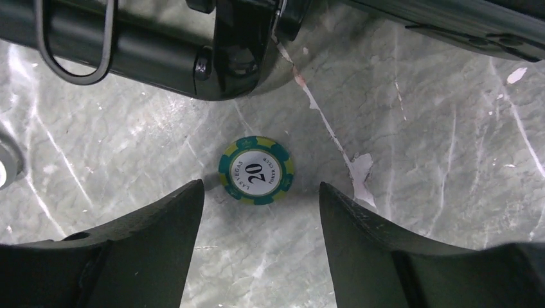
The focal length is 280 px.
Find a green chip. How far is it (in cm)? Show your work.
Position in the image: (256, 165)
Endpoints: (220, 159), (292, 180)
Size in the image = √((292 − 220)² + (180 − 159)²) = 75 px
True size ≈ 4.0 cm
Depth = focal length × true size / size in the image = 280 × 4.0 / 75 = 14.9 cm
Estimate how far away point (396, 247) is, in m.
0.065
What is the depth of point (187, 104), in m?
0.138
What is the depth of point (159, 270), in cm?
9.3
